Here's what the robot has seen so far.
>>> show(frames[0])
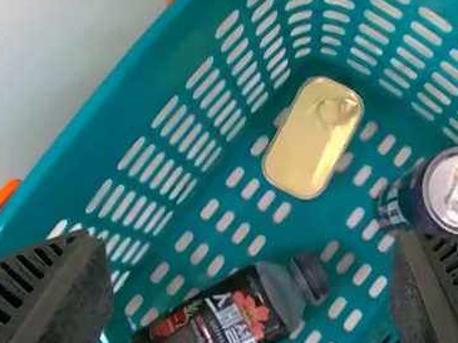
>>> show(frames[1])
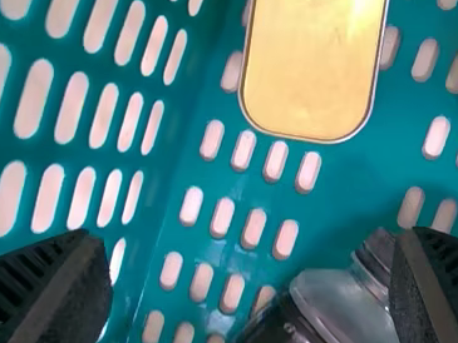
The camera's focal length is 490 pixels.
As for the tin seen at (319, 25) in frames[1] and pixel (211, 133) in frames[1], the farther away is pixel (211, 133) in frames[1].
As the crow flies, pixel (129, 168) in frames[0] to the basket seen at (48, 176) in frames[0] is 7.7 cm.
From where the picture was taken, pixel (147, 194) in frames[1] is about 24.8 cm away.
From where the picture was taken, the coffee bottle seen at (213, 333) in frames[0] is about 36.7 cm away.
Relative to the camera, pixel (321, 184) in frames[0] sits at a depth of 39.4 cm.
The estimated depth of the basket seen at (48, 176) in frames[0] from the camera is 25.8 cm.
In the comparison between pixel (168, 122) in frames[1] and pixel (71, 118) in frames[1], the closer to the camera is pixel (71, 118) in frames[1].
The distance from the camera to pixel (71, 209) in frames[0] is 30.3 cm.
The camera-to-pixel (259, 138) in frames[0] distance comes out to 45.8 cm.
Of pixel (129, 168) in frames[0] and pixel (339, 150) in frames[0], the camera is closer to pixel (129, 168) in frames[0].
